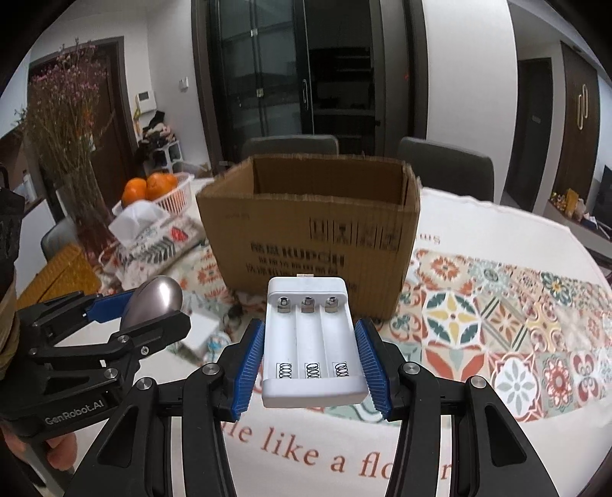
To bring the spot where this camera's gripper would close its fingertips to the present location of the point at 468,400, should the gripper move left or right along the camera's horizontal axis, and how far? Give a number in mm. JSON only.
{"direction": "right", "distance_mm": 52}

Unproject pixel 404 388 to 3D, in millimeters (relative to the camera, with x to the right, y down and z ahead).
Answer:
(33, 43, 68)

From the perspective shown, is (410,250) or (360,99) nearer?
(410,250)

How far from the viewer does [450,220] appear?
17.47 inches

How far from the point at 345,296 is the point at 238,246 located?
0.17m

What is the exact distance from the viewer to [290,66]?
1.12 metres

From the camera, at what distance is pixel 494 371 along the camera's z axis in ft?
0.62

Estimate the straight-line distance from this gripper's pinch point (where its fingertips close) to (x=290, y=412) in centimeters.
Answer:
12.6

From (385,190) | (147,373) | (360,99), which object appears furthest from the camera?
(360,99)

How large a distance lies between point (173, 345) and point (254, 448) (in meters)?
0.17

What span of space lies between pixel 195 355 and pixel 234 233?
154mm

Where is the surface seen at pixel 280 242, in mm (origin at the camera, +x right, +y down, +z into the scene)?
(-29, -21, 233)

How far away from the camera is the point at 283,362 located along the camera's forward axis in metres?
0.10

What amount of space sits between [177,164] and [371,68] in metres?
1.68

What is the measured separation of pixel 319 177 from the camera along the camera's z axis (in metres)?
0.32

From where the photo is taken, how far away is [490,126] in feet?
2.92

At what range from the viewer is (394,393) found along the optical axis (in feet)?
0.22

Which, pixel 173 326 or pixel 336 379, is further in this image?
pixel 173 326

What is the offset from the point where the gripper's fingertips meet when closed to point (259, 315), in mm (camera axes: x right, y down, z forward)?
(-64, 29, 161)

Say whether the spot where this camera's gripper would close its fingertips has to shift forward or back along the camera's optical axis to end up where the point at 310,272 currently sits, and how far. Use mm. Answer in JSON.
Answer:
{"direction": "forward", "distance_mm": 119}

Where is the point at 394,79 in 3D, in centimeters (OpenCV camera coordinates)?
(54.6, -117.9, 109.4)

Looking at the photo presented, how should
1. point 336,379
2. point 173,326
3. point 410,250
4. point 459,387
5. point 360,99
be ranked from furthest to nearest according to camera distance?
point 360,99, point 410,250, point 173,326, point 336,379, point 459,387

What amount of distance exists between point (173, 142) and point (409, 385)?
211.3cm

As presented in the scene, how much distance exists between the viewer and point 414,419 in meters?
0.05

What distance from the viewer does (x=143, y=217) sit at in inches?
13.65

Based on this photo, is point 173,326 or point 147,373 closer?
point 173,326

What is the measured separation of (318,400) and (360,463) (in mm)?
141
